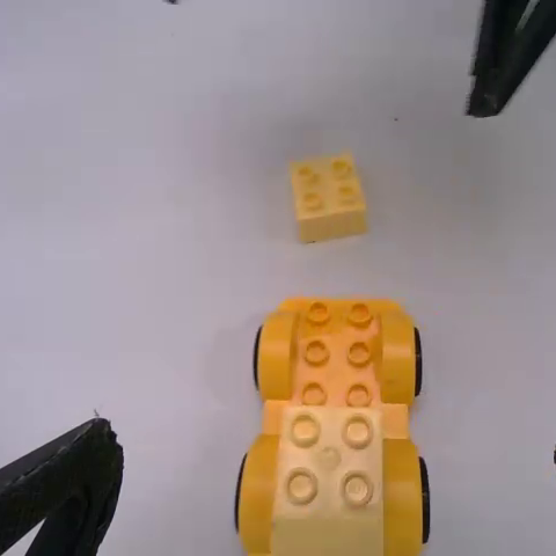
If a portrait-mode effect kept the foreground crisp and blurred the background, which of the yellow lego build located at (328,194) or the pale yellow block located at (328,504) would end up sharper?
A. the pale yellow block B. the yellow lego build
A
Were the two exactly the same model, which would appear bigger in this gripper's view, the pale yellow block located at (328,504) or the yellow lego build?
A. the yellow lego build B. the pale yellow block
B
